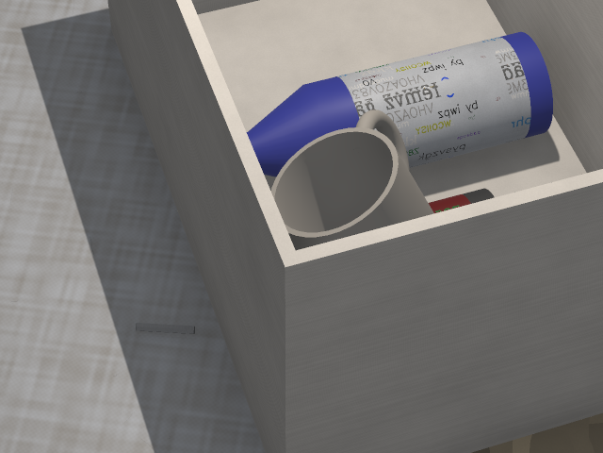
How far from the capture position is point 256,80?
1.011 meters

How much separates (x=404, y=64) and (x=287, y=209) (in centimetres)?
16.5

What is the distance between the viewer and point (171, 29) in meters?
0.788

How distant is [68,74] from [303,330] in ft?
1.280

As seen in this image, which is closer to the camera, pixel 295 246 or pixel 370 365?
pixel 370 365

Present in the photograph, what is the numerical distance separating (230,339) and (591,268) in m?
0.227

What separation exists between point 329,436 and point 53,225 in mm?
257

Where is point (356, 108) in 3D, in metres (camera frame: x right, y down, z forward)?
(0.033, -0.071, 0.911)

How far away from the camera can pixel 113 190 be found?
0.958 meters

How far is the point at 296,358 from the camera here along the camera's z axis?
2.326 ft

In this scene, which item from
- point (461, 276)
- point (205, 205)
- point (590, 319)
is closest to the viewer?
point (461, 276)

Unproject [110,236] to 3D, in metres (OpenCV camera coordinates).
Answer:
(-0.117, 0.006, 0.935)

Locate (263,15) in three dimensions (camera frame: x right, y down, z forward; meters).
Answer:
(-0.026, -0.144, 1.049)

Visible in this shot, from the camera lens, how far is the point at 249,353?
81.0 cm

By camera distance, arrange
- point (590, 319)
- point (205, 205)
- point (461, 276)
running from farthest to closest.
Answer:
point (205, 205)
point (590, 319)
point (461, 276)

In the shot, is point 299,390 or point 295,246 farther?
point 295,246

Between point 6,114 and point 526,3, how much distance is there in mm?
346

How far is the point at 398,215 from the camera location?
2.550 ft

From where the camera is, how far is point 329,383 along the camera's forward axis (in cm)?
73.7

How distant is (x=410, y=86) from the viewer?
0.920 meters

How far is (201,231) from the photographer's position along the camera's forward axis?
86.9cm

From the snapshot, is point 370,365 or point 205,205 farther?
point 205,205

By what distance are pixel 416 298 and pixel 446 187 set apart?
263 millimetres
